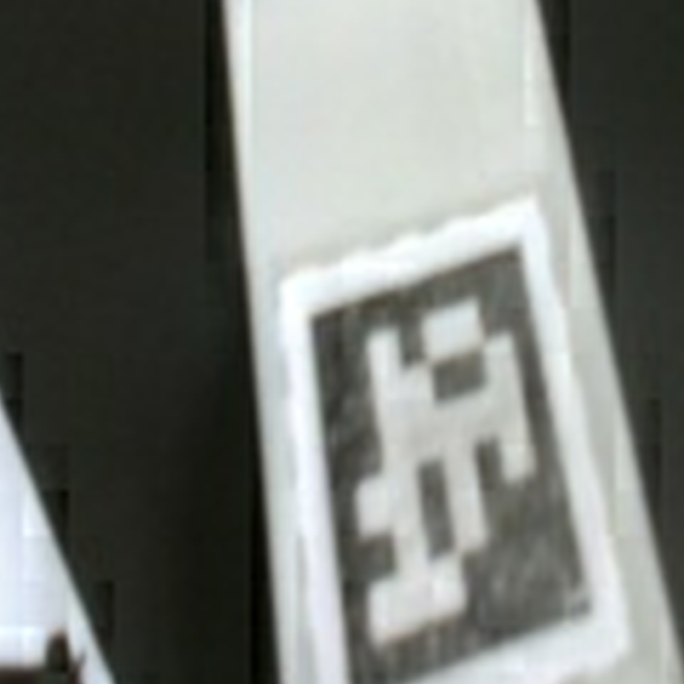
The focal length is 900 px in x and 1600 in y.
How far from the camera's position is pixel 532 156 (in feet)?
0.269

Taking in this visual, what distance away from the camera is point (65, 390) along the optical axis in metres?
0.112

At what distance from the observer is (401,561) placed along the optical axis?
2.82 inches

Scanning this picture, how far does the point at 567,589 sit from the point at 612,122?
60mm

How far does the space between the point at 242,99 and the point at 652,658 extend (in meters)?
0.046

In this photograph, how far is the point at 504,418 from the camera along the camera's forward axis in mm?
75

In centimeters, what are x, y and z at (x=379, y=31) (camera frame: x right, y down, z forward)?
(0.4, -1.7, 8.7)

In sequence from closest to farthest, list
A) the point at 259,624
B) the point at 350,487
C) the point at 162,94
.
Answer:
1. the point at 350,487
2. the point at 259,624
3. the point at 162,94

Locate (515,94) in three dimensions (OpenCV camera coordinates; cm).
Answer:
(1.7, -1.3, 8.4)

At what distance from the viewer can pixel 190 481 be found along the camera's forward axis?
10.8 centimetres

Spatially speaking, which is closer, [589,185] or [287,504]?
[287,504]

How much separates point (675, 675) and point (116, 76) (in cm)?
8.7

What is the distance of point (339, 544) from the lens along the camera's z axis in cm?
7.2

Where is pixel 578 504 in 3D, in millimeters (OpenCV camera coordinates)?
(19, 7, 72)

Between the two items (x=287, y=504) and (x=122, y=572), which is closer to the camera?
(x=287, y=504)

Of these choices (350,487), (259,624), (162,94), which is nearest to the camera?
(350,487)

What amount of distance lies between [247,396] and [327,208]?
0.107 feet

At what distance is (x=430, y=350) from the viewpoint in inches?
3.01

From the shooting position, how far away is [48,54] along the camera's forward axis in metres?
0.126

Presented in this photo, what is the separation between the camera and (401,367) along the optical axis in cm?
7.6

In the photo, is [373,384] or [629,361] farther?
[629,361]

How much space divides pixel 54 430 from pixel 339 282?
4.7 centimetres

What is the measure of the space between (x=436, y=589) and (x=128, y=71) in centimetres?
7.3
